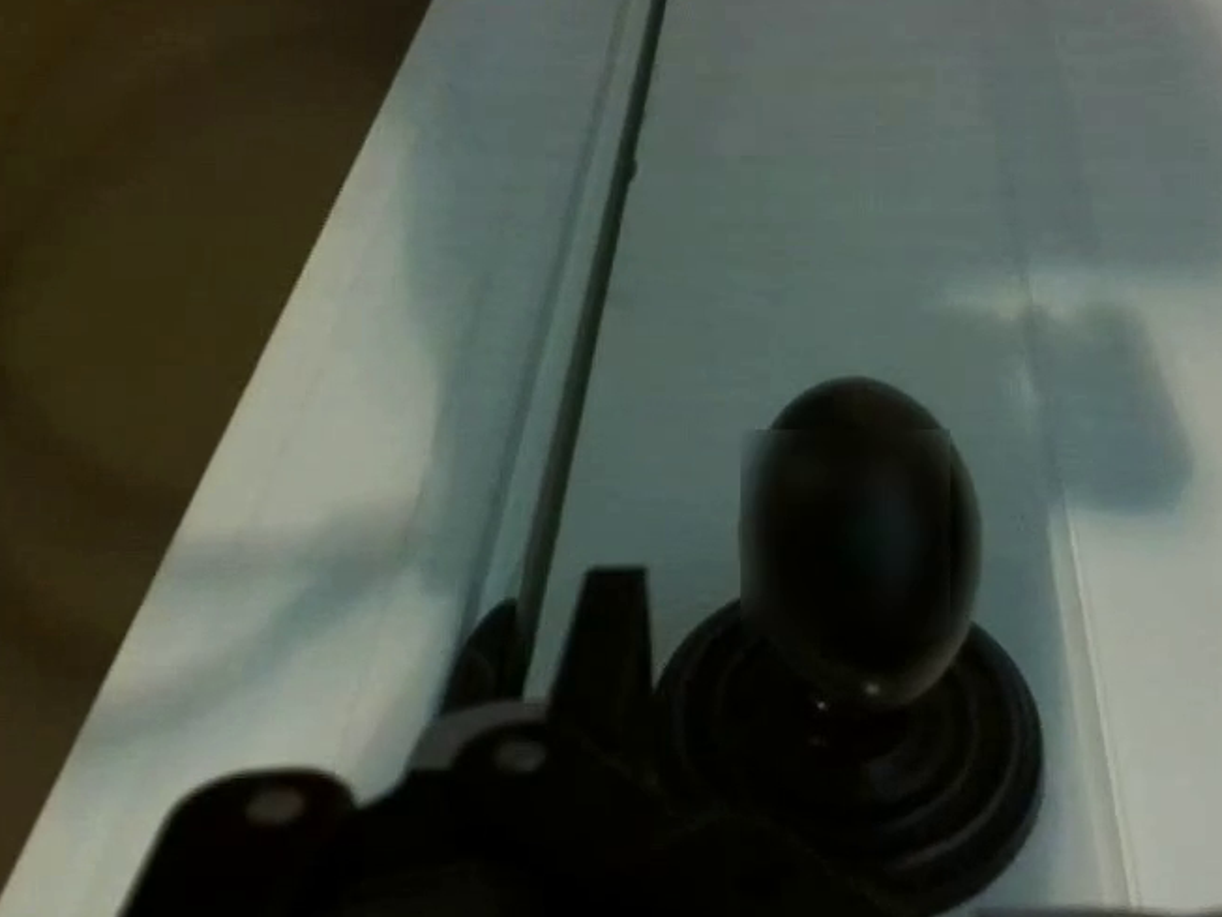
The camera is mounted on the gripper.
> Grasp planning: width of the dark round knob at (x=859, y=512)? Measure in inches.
about 1.3 in
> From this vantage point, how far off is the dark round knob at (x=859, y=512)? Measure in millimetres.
about 184 mm
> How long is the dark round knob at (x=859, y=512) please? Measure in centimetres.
about 4.9 cm
